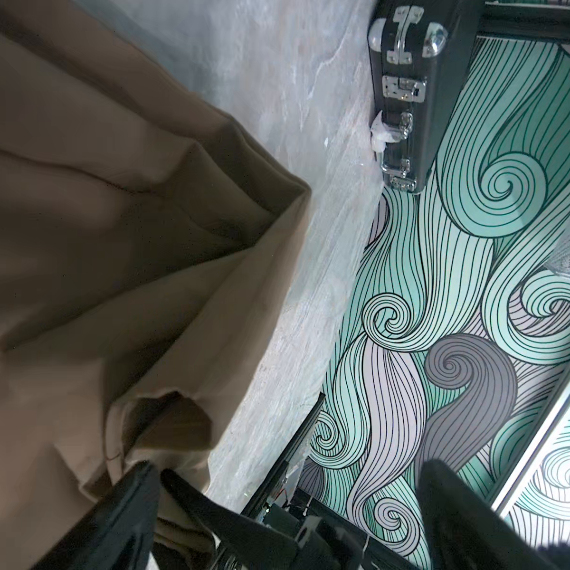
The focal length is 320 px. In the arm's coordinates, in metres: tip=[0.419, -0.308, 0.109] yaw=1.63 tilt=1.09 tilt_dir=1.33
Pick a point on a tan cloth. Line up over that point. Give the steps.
Tan cloth: pixel (71, 232)
Going straight down, the gripper lands at: (111, 358)
Gap right in the image ≈ 0.012 m (as if seen from straight overhead; perspective puts the point's pixel left of the landing spot)
Gap up in the image ≈ 0.043 m
Image right, in the arm's axes = (cos(yaw), sin(yaw)) = (cos(1.63), sin(1.63)) = (-0.059, 0.998)
Image up, in the arm's axes = (-sin(yaw), cos(yaw)) = (-0.998, -0.059)
Move = gap right × image right + gap up × image up = 0.012 × (-0.059, 0.998) + 0.043 × (-0.998, -0.059) = (-0.044, 0.009) m
Target = tip + move = (0.419, -0.308) + (-0.044, 0.009) = (0.375, -0.299) m
Length of the move = √((-0.044)² + 0.009²) = 0.045 m
Lined up before the move (within 0.02 m)? 0.045 ≥ 0.02, so no
